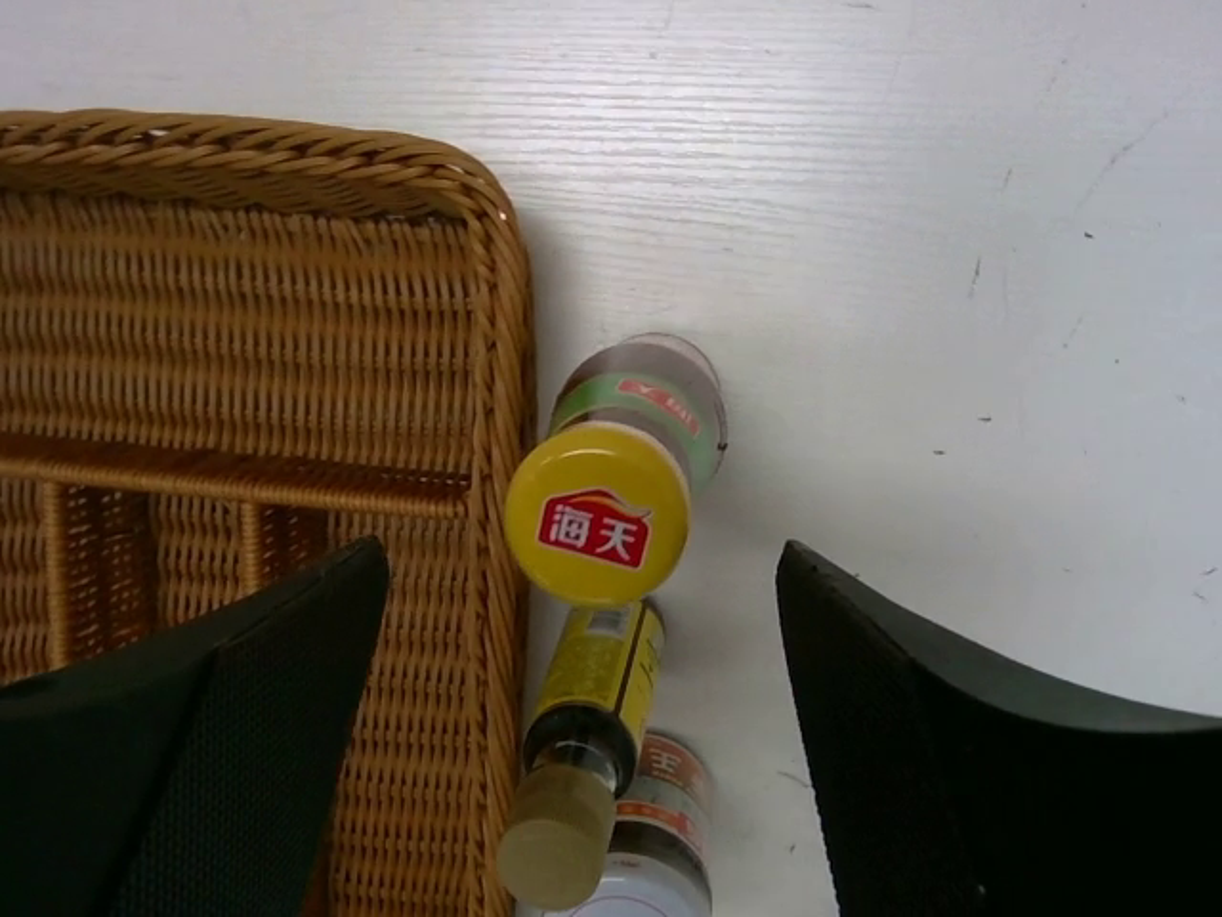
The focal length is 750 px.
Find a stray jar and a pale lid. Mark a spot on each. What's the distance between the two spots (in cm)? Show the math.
Stray jar: pixel (600, 495), depth ≈ 12.9 cm
Pale lid: pixel (562, 816), depth ≈ 19.1 cm
Gap in the image plane ≈ 8.5 cm
Depth gap = 19.1 − 12.9 = 6.2 cm
Distance = √(gap in the image plane² + depth gap²) = √(8.5² + 6.2²) = 10.5 cm
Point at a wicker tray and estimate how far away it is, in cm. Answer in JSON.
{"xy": [264, 319], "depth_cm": 32.1}
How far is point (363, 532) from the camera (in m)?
0.337
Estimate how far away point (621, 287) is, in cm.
30.5
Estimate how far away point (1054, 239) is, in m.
0.282
